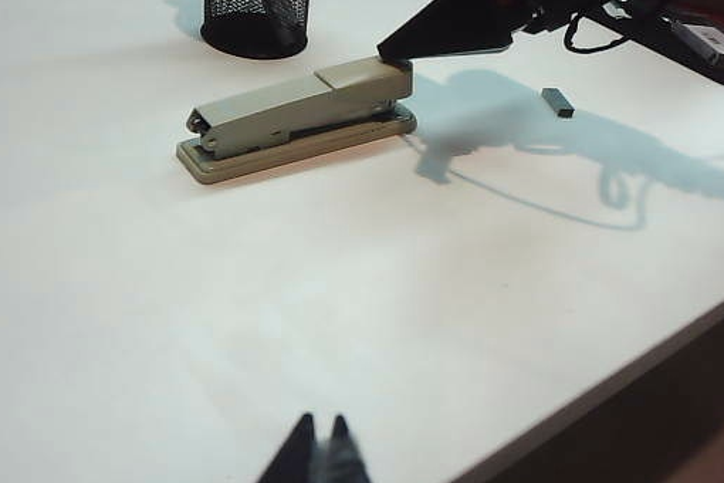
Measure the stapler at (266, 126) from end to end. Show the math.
Physical size ≈ 15.4 cm
Endpoints: (177, 149), (411, 89)
Size in the image = √((411 - 177)² + (149 - 89)²) = 242 px
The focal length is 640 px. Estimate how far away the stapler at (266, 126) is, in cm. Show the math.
Depth = focal length · physical size / size in the image = 640 · 15.4 / 242 = 40.7 cm
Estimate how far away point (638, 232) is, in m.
0.387
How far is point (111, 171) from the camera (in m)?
0.353
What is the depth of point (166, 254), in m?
0.309
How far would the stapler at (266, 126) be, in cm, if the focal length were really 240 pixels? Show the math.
Depth = focal length · physical size / size in the image = 240 · 15.4 / 242 = 15.3 cm
